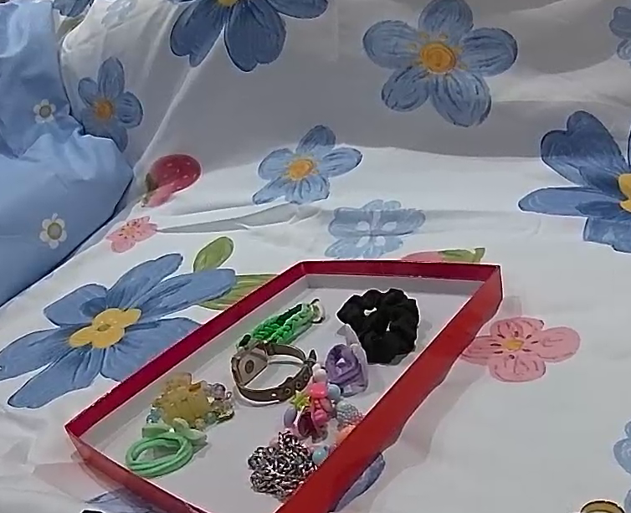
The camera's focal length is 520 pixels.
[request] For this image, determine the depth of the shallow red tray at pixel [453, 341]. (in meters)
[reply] 0.326 meters
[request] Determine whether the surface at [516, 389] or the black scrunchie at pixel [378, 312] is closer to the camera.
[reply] the surface at [516, 389]
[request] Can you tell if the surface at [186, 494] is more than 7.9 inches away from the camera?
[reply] yes
